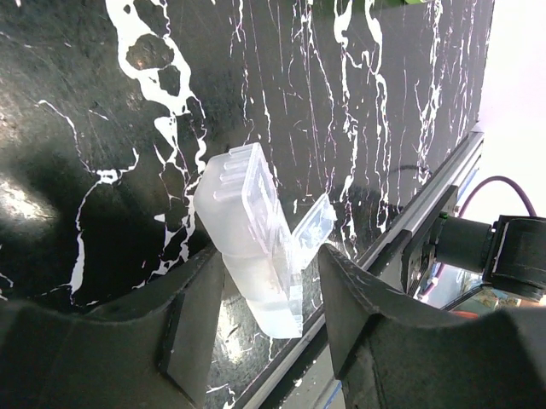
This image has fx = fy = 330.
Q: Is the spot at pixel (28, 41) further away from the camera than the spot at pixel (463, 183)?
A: no
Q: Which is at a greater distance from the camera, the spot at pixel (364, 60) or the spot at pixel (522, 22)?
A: spot at pixel (522, 22)
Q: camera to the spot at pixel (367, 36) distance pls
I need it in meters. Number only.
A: 0.216
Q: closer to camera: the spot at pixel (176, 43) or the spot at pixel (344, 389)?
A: spot at pixel (344, 389)
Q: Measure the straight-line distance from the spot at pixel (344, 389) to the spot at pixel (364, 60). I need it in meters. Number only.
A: 0.201
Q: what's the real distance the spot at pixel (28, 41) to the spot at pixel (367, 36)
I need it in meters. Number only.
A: 0.194
